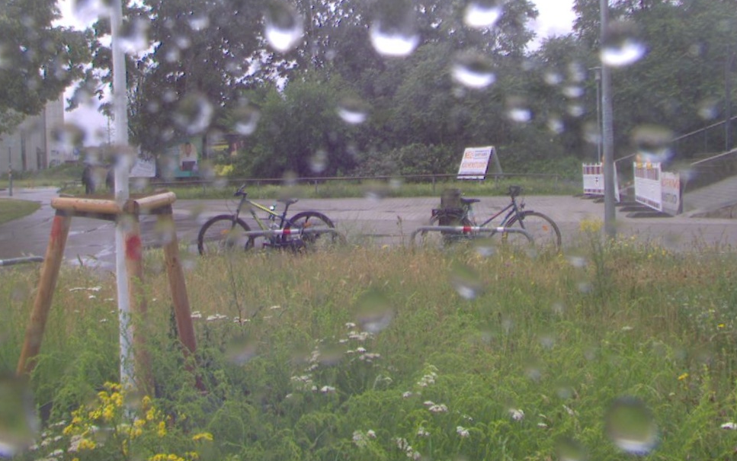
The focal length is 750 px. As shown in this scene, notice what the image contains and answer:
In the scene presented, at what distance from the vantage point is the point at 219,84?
47.3 metres

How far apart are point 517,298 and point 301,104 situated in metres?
35.4

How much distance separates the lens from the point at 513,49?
47.3 metres

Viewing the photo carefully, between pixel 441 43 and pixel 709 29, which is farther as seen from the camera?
pixel 441 43

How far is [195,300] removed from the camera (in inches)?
243

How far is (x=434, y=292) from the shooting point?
21.6 ft

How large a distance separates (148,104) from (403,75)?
16.7 m

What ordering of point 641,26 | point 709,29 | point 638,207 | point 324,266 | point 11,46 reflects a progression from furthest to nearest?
1. point 641,26
2. point 709,29
3. point 11,46
4. point 638,207
5. point 324,266

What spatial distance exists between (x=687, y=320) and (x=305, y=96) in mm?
36579

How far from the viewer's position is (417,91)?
1666 inches

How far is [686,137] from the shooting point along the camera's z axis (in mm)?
40319

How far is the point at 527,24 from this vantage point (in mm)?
46608

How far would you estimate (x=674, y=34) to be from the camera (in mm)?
38941

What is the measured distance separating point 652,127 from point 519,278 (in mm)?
38741

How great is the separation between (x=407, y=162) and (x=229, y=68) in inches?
804

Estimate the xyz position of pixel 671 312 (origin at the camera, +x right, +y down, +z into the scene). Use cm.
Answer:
(214, 55, 552)

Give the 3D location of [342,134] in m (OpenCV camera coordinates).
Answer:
(-1.45, -5.10, 40.94)

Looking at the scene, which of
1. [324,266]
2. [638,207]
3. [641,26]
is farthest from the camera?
[641,26]

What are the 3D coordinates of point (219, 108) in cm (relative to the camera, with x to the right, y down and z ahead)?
(-956, -749, 4691)

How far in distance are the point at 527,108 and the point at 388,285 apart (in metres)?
36.3

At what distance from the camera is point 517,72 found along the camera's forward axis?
43.3m

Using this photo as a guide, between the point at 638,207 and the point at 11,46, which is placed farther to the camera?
the point at 11,46

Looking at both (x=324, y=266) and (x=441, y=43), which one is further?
(x=441, y=43)
